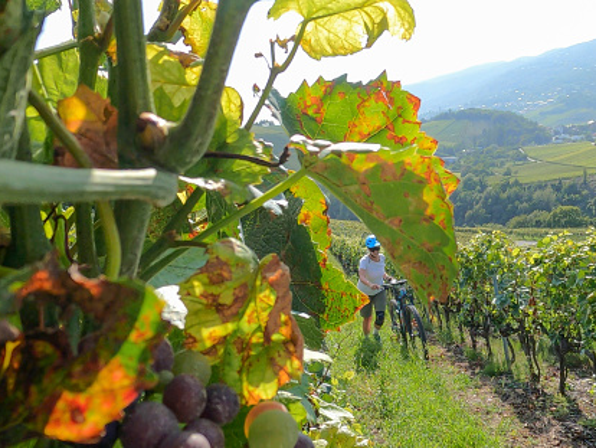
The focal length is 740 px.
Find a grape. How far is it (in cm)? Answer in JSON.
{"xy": [184, 398], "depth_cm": 27.4}
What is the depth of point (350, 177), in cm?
30.7
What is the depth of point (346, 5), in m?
0.38
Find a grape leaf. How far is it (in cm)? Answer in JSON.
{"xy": [380, 173], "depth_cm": 30.6}
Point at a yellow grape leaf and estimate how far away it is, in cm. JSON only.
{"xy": [244, 320], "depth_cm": 33.3}
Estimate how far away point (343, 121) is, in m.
0.44
